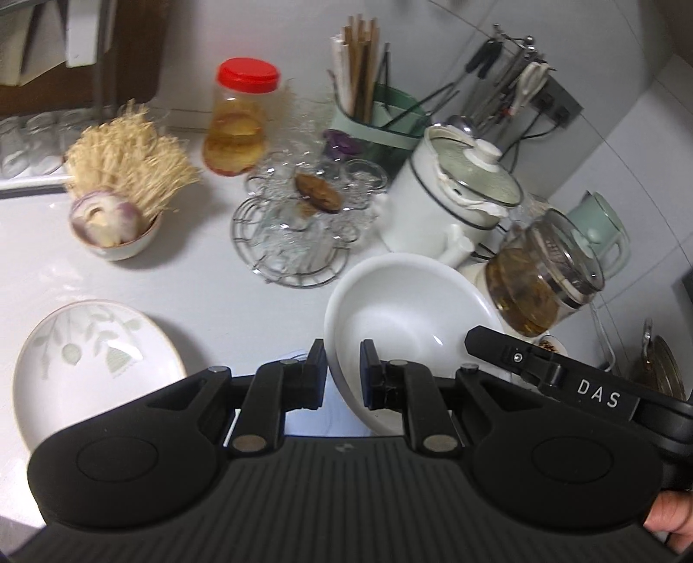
Need to know the nearer one: the surface at 500,210 or the surface at 419,540. -> surface at 419,540
At what distance from the camera does the surface at 410,179 appear (millimetres)? Digits only. -> 438
I'm wondering how far the surface at 118,403 is from the surface at 419,540. (in millimetres) Digits only. -> 306
The surface at 192,21 vs the surface at 118,403: is the first one nearer the camera? Yes or no? -> no
How far apart are the surface at 192,21 and the surface at 500,210 in real space, point to point (millimetres)? Digits only. -> 507
How far does the camera sit from the surface at 179,251 (millimetres)? Digits only. -> 365
